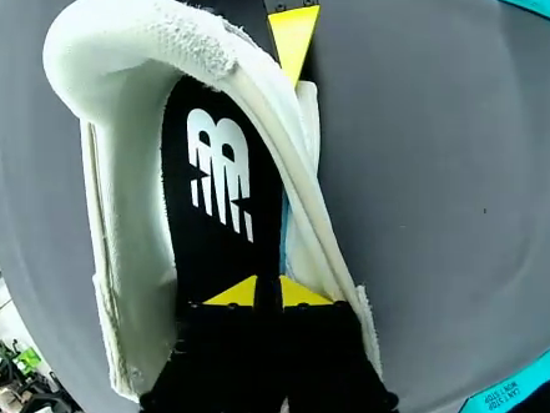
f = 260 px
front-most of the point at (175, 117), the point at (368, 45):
The point at (175, 117).
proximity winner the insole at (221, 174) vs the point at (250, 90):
The point at (250, 90).
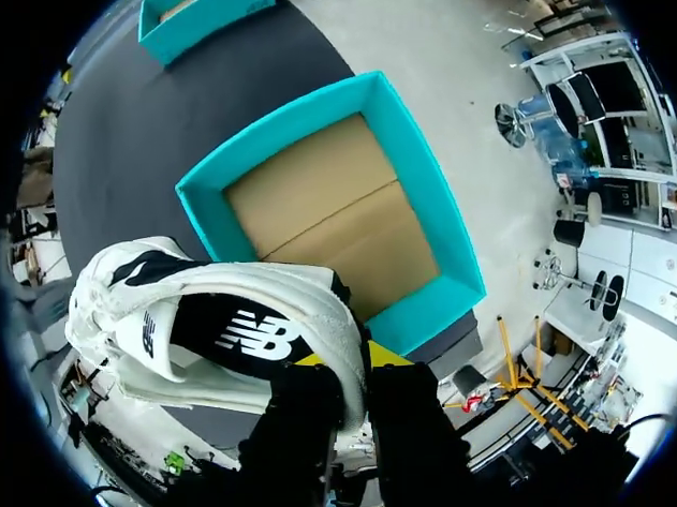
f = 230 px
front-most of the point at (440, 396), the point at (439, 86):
The point at (439, 86).
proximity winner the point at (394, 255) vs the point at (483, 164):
The point at (394, 255).
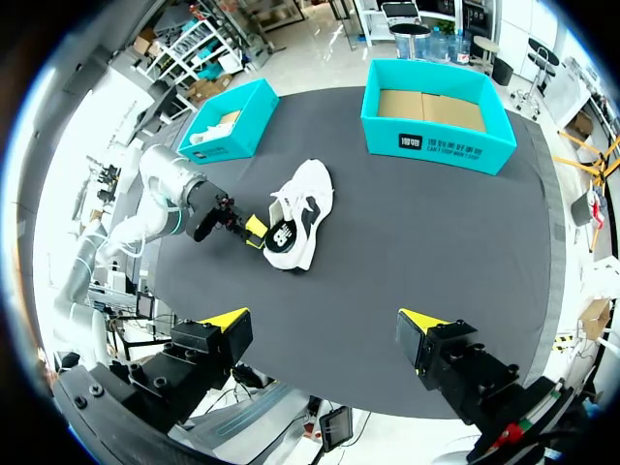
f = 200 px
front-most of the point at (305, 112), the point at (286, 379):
The point at (286, 379).
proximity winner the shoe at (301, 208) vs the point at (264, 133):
The shoe at (301, 208).
